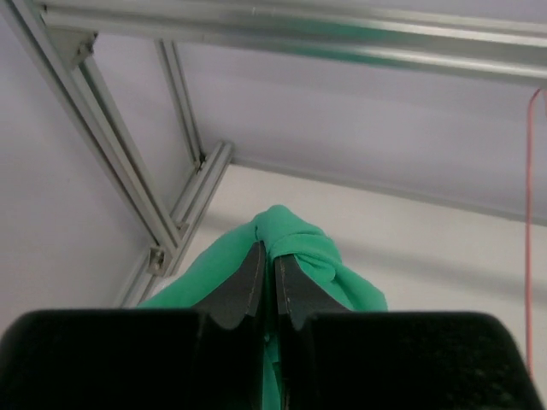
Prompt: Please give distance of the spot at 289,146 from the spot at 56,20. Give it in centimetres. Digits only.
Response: 54.0

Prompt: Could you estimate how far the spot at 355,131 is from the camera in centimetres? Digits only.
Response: 69.1

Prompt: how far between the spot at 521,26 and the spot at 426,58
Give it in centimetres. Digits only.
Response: 5.8

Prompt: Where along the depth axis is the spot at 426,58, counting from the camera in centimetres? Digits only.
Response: 23.1

